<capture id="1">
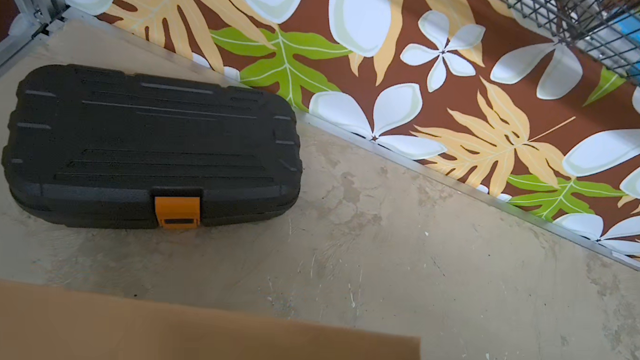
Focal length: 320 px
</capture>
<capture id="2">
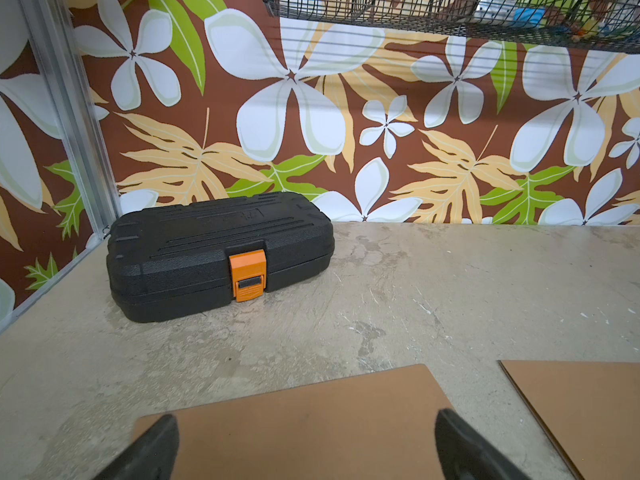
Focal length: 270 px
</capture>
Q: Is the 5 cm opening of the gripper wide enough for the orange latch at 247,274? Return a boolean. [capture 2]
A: true
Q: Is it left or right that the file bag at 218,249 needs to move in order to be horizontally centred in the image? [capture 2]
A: right
